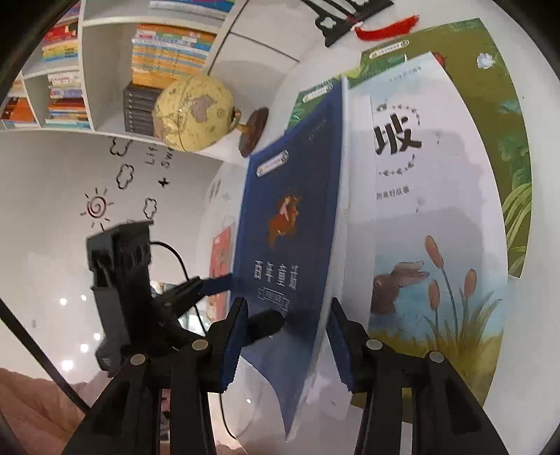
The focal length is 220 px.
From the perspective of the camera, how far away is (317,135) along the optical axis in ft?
0.470

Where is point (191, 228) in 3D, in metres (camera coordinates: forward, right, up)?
(1.655, -0.739, 0.146)

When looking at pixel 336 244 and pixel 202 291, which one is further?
pixel 202 291

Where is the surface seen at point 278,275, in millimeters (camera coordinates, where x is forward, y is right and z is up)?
(163, -3, -22)

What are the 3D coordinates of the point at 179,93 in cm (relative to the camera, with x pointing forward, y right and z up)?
(30.3, -19.8, 29.5)

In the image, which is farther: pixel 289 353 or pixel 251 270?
pixel 251 270

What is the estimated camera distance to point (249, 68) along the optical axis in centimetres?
36.3

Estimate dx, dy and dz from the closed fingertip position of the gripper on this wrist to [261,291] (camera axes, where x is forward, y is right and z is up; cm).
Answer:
(5.1, -1.8, -0.2)

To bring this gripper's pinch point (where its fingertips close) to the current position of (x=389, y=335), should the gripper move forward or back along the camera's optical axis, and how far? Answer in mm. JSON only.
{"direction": "back", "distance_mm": 34}

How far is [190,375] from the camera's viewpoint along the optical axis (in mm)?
58

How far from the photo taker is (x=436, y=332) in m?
0.074

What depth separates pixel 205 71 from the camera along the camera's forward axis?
1.191 ft

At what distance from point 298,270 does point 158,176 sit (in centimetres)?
186.9

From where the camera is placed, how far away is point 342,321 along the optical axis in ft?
0.304

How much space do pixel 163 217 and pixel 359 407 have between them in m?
1.793

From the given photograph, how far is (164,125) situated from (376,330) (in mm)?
468

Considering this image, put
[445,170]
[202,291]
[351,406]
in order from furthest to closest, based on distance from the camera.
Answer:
[202,291], [351,406], [445,170]

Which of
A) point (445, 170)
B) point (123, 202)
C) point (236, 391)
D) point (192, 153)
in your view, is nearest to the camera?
point (445, 170)

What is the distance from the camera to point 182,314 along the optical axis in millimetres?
191

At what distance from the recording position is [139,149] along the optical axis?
146.9cm

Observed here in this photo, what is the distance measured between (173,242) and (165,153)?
817 mm

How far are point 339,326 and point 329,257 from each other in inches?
1.74

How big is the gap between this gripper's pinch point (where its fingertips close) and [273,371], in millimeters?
67

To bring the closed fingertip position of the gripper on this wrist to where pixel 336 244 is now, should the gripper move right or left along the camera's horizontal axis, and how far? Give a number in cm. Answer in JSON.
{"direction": "right", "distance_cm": 3.1}

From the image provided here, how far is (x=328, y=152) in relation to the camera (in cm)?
13.2

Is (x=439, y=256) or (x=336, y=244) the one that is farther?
(x=336, y=244)

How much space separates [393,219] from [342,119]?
7.8 cm
